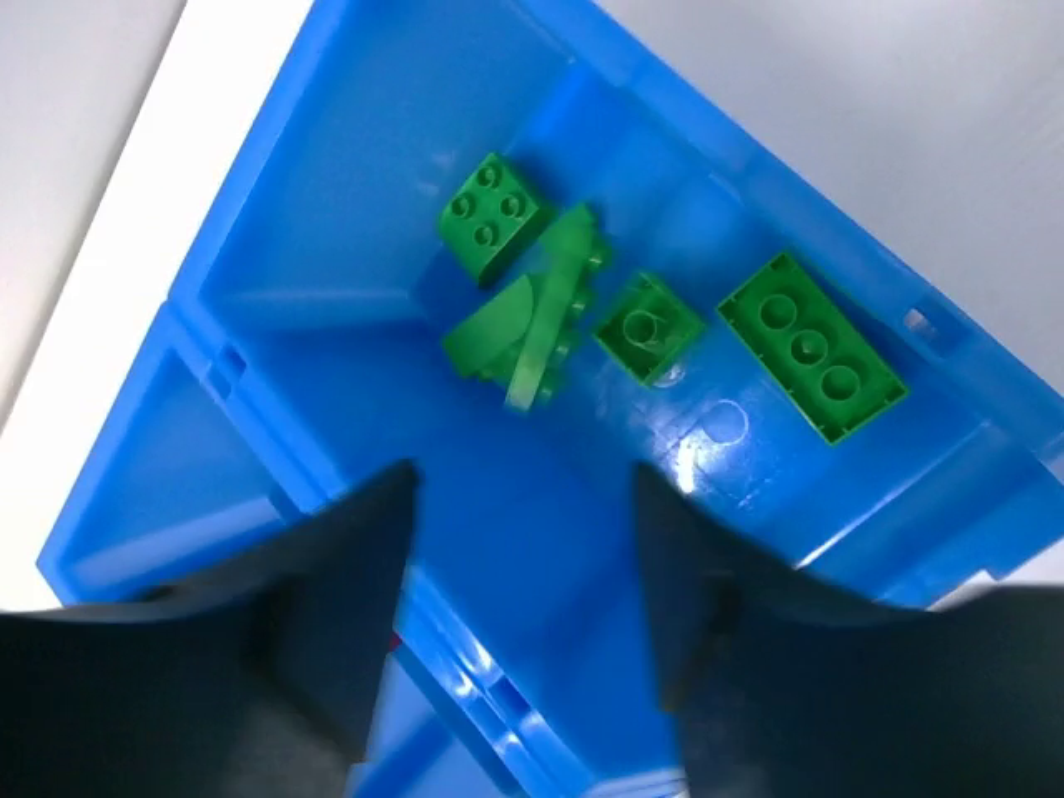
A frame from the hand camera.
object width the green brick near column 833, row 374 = 3.1 centimetres.
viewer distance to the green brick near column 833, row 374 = 22.4 centimetres.
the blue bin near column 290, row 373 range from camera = 21.2 centimetres.
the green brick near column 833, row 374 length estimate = 6.2 centimetres.
